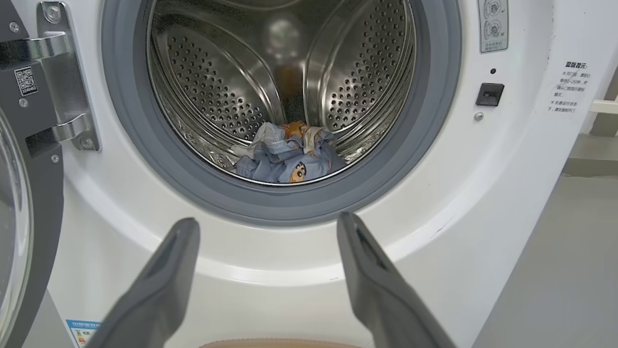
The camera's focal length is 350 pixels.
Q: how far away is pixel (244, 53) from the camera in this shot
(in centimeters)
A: 59.6 centimeters
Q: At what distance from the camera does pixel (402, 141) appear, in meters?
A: 0.353 meters
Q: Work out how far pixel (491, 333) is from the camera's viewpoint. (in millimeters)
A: 630 millimeters
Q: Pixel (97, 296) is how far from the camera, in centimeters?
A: 41.5 centimeters
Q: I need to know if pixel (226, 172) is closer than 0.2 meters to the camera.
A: No
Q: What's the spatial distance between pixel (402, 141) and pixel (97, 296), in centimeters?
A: 41.0 centimeters
